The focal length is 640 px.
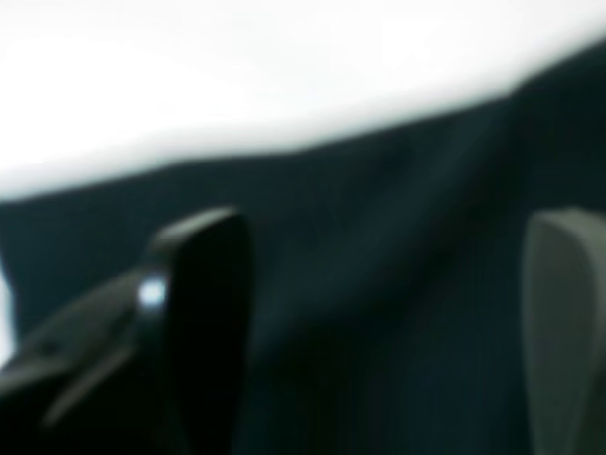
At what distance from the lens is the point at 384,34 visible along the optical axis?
21.8cm

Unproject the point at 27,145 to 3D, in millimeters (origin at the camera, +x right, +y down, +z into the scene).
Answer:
(-74, -22, 192)

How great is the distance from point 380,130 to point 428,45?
3.6 cm

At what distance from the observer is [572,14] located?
22.7 cm

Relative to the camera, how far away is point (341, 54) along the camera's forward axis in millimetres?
214

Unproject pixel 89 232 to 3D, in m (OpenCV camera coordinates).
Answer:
(-0.057, 0.002, 0.187)

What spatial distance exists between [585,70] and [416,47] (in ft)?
0.20

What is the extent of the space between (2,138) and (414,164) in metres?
0.12

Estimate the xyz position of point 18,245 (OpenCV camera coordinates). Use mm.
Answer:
(-74, 6, 183)

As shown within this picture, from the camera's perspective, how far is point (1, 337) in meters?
0.17

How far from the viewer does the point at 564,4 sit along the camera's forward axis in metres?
0.23

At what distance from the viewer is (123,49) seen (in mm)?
205

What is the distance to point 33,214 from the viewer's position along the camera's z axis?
187 mm

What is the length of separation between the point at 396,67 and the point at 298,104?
3.6 centimetres

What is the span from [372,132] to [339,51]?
2.9cm

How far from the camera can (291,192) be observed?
0.20m

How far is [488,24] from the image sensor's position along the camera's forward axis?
0.22 metres
